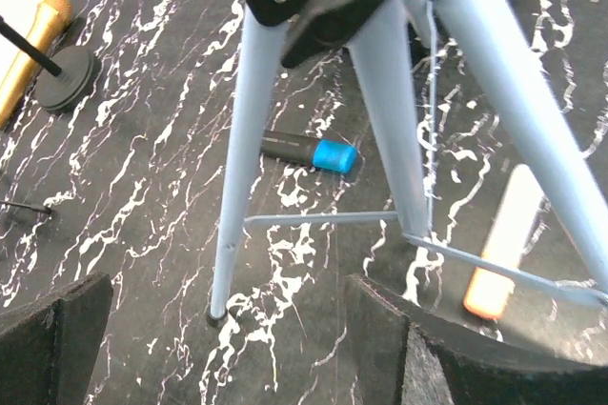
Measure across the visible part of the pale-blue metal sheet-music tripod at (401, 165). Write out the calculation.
Actual size ≈ 12.7 cm
Opposite edges: (228, 153), (593, 179)
Apparent size = √((593 - 228)² + (179 - 153)²) = 366 px
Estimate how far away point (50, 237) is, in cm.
51.9
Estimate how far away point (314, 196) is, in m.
0.381
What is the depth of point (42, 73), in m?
0.620
